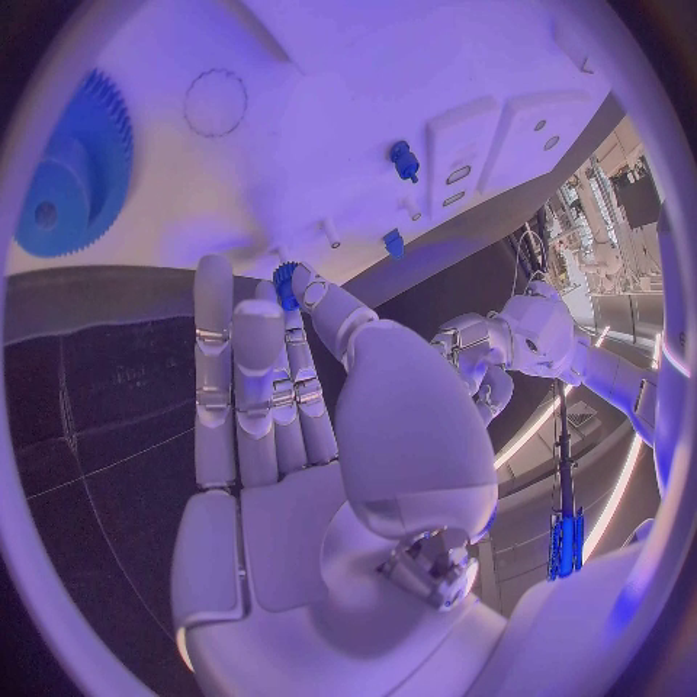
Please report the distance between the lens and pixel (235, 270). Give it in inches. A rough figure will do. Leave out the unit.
5
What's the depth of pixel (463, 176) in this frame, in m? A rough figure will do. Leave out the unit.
0.12
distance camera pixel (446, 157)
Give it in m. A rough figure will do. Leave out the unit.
0.10
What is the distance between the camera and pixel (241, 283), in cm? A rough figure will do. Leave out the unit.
16
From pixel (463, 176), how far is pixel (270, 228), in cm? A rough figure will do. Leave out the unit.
16
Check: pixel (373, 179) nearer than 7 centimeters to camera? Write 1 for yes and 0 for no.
0
